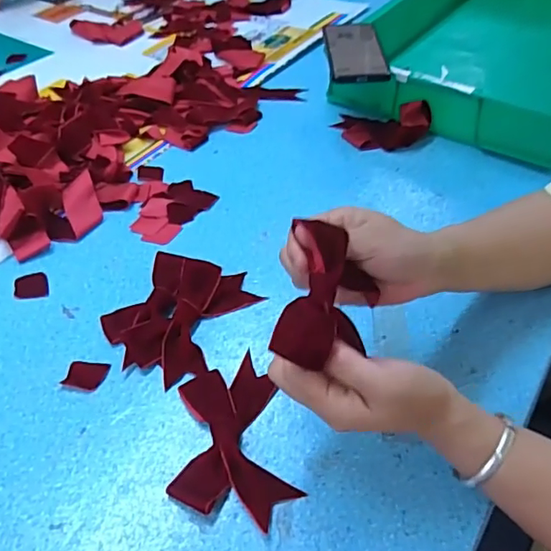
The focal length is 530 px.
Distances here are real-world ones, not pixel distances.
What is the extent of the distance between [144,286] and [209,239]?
3.79 inches

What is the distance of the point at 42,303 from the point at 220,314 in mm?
184

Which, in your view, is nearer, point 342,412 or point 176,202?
point 342,412

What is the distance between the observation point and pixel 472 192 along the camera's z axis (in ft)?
2.151

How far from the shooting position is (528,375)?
18.65 inches

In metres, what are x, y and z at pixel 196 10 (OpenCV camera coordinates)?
(-0.155, -0.522, 1.046)

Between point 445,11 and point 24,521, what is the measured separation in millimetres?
1044

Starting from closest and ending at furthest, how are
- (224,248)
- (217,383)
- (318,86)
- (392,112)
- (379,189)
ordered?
(217,383) < (224,248) < (379,189) < (392,112) < (318,86)

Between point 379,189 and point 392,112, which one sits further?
point 392,112

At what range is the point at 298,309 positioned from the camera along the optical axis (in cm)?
34.4

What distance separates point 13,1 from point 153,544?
1.159 meters

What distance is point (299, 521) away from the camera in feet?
1.291

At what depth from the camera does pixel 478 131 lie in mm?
700

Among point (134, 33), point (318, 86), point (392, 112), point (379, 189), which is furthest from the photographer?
point (134, 33)

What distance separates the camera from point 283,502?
15.84 inches

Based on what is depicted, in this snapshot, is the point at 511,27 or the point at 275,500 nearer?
the point at 275,500

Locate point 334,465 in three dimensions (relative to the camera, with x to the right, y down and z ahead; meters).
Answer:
(0.047, 0.152, 0.423)

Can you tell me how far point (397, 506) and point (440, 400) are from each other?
10.4 cm

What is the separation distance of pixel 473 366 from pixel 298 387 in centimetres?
21.1

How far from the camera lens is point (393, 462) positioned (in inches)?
16.69

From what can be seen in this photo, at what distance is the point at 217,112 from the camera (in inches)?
30.12

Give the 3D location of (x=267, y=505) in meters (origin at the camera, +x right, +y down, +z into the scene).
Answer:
(-0.006, 0.173, 0.399)

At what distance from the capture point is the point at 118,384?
1.563 ft
